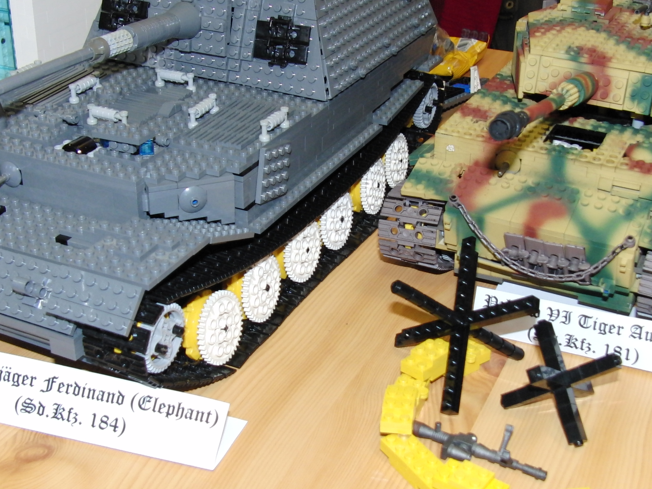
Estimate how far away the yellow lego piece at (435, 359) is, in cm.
58.9
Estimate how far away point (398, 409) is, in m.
0.54
